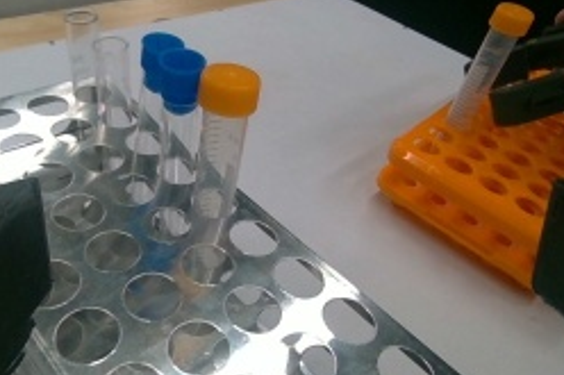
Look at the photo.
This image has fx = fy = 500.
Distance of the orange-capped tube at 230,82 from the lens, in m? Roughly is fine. 0.16 meters
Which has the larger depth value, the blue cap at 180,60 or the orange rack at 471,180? the orange rack
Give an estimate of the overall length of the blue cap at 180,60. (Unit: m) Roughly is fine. 0.02 meters
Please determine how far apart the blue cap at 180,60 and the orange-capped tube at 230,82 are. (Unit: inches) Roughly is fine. 1 inch
